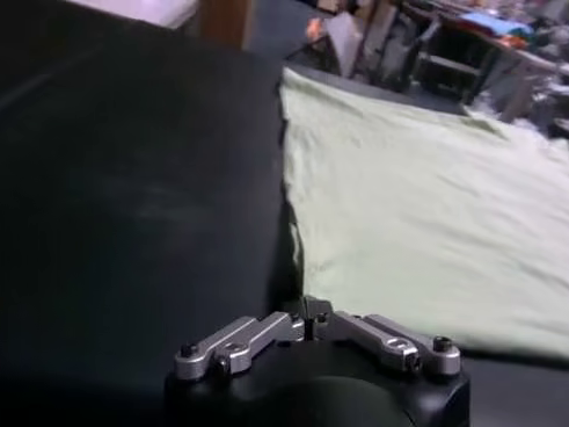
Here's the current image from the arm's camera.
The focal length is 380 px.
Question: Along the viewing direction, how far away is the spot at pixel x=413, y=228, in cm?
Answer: About 35.7cm.

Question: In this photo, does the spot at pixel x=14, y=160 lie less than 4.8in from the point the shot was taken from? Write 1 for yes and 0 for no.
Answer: 0

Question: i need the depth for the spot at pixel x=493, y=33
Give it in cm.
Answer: The spot at pixel x=493, y=33 sits about 169.8cm away.

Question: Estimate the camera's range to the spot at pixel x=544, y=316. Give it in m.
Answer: Around 0.302m.

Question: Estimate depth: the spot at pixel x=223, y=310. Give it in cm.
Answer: Depth: 23.1cm.

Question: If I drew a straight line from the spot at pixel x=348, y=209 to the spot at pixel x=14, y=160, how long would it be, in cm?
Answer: About 27.3cm, straight-line.

